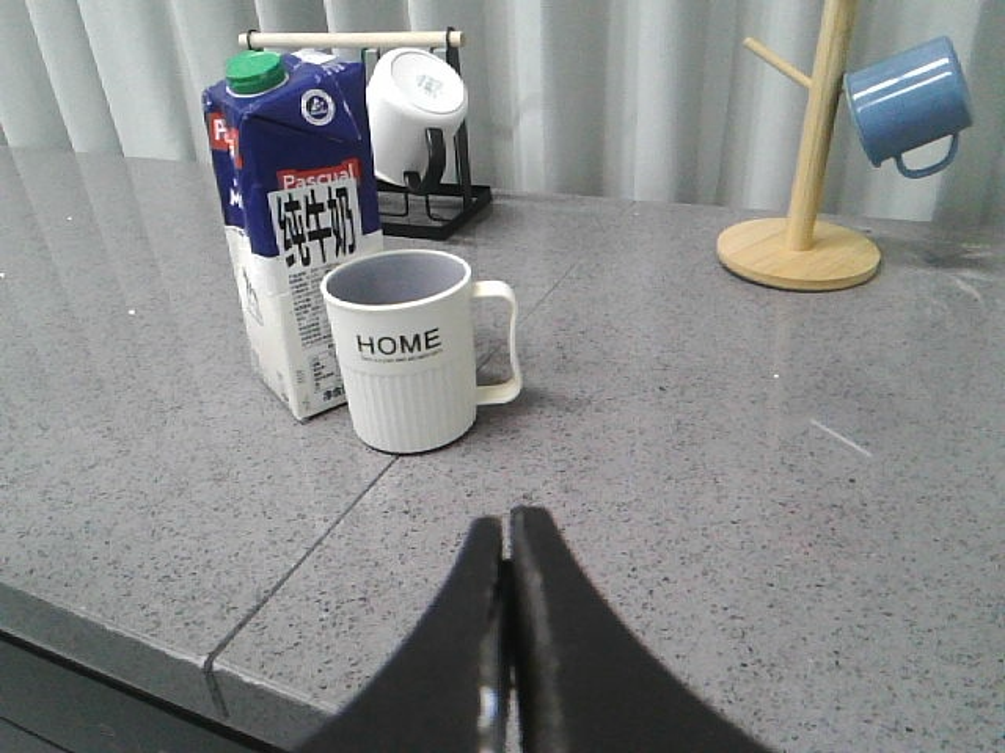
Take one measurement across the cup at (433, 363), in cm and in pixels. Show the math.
Actual span ≈ 11.5 cm
Edges: (408, 249), (450, 441)
Apparent span = √((450 − 408)² + (441 − 249)²) = 197 px
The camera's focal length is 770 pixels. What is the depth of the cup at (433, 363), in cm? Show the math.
Distance from the camera = focal length × actual span / apparent span = 770 × 11.5 / 197 = 44.9 cm
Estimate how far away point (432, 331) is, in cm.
40.9
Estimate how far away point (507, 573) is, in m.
0.10
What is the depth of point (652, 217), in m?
0.77
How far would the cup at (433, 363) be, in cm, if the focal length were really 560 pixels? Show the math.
Distance from the camera = focal length × actual span / apparent span = 560 × 11.5 / 197 = 32.7 cm
